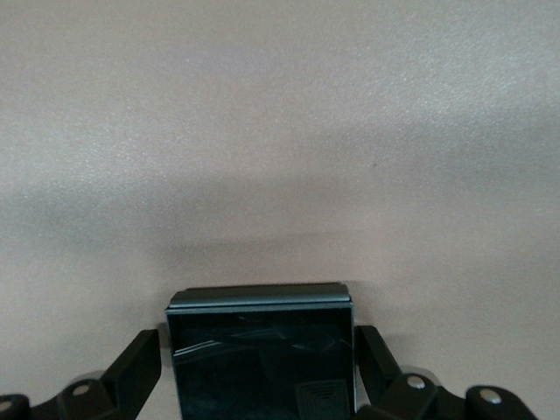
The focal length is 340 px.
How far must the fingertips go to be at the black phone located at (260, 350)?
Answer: I'd put it at 3.9cm.
